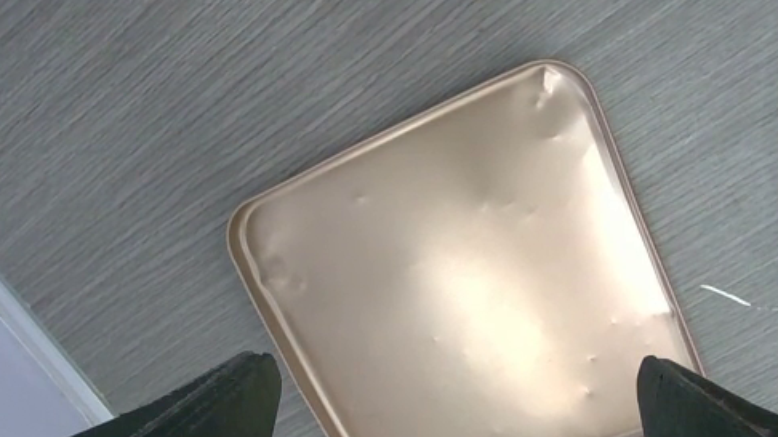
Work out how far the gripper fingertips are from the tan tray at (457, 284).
153 millimeters

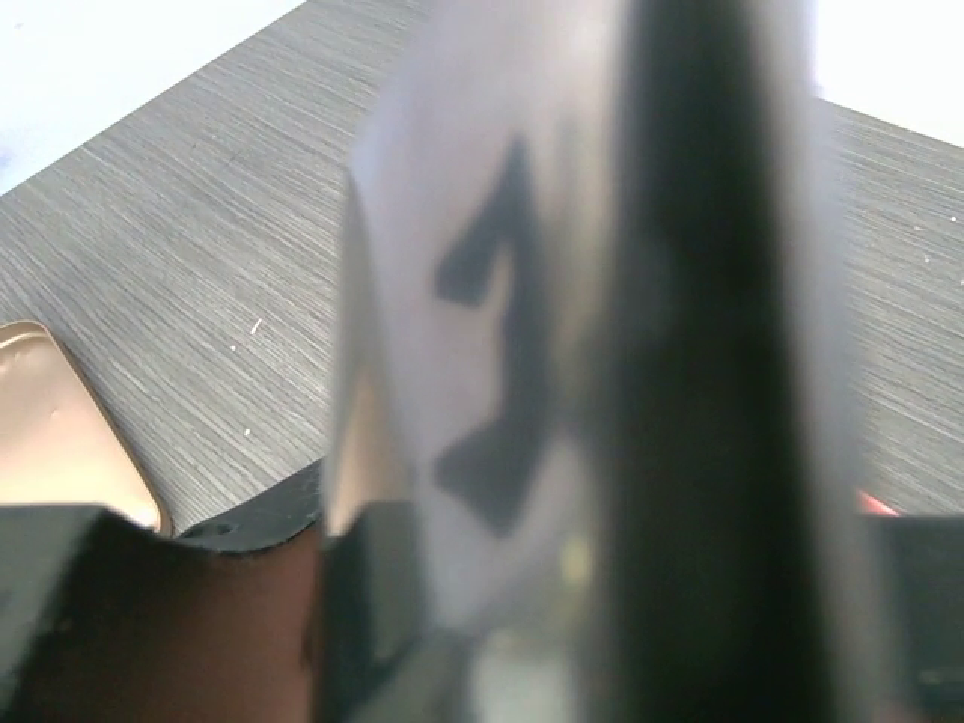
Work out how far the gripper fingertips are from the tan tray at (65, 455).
265 millimeters

